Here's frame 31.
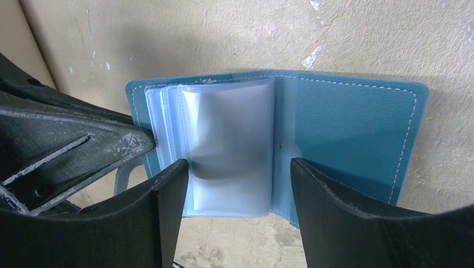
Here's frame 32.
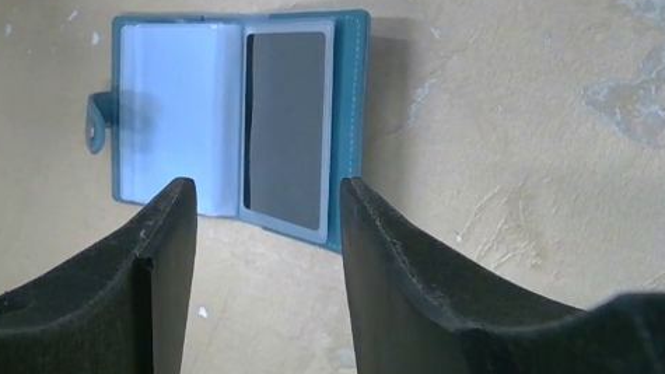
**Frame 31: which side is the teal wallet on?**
right

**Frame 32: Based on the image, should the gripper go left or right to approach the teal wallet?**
left

